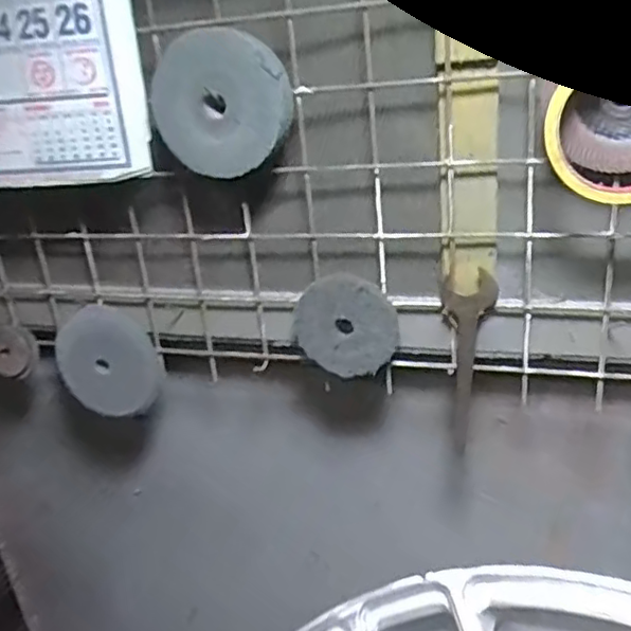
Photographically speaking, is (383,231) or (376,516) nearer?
(383,231)

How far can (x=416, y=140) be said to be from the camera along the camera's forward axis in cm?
48.2

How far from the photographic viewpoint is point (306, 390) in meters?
0.64

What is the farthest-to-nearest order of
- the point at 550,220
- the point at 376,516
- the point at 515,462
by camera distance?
the point at 376,516, the point at 515,462, the point at 550,220

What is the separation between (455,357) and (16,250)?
428mm

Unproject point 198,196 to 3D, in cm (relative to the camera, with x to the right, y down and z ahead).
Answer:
(-9.1, -9.2, 51.8)

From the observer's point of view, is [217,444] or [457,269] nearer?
[457,269]

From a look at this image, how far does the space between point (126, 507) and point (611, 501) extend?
1.685ft

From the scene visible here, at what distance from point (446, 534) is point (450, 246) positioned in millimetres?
305

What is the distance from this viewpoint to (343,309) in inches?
20.48

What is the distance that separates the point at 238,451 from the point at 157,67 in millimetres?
377

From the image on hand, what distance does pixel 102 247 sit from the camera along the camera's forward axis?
1.960 ft

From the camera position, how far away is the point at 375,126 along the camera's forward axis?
18.44 inches

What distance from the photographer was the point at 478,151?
1.515ft

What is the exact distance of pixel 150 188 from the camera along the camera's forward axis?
1.834 feet

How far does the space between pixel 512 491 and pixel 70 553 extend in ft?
1.81

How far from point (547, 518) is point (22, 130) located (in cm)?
55.4

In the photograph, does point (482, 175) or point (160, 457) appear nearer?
point (482, 175)

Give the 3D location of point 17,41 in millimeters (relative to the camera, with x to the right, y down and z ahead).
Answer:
(-220, -202, 493)

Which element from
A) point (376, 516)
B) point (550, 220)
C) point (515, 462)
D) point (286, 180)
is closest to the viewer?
point (550, 220)

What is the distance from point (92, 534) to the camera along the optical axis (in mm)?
806

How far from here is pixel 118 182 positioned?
522 millimetres

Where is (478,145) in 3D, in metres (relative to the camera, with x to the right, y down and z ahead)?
(0.112, -0.117, 0.460)
